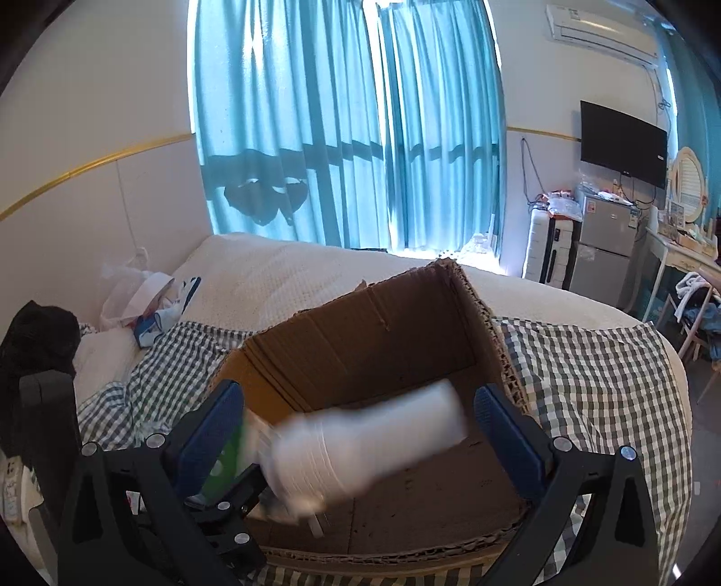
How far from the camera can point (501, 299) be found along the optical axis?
1.534 ft

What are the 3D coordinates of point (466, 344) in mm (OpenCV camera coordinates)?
(115, 44, 283)

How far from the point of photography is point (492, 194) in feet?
5.903

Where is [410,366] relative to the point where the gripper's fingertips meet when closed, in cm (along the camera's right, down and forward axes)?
(5.7, 3.6, 18.1)

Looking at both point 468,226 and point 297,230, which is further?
point 468,226

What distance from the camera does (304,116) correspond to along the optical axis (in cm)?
120.9

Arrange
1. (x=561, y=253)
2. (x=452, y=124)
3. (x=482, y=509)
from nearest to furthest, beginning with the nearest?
1. (x=482, y=509)
2. (x=561, y=253)
3. (x=452, y=124)

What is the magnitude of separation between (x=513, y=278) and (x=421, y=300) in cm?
37.3

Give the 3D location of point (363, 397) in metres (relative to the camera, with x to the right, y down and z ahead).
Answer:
(0.005, 0.123, 0.346)

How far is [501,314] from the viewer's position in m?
0.430

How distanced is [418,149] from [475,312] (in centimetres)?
217.2

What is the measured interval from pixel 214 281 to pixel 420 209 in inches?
75.85

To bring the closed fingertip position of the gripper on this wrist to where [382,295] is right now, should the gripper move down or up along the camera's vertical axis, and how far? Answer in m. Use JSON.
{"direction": "up", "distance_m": 0.043}

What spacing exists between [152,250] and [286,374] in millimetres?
803

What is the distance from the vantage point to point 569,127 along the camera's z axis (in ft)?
3.784

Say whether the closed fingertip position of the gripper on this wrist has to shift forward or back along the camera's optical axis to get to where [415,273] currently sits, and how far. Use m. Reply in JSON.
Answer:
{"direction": "forward", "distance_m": 0.124}

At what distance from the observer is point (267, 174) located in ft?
3.743

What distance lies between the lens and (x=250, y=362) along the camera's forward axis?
1.047 feet

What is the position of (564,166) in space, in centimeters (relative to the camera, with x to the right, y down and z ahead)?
(136.8, -90.9, 131.5)

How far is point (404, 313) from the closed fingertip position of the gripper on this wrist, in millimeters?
154

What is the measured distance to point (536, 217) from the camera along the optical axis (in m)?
1.323

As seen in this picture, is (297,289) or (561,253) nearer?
(297,289)

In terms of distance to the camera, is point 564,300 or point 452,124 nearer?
point 564,300

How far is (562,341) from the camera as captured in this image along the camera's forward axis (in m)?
0.311

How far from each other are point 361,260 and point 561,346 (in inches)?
18.71

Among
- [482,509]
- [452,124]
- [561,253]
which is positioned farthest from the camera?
[452,124]

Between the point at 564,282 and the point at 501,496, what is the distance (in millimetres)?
1684
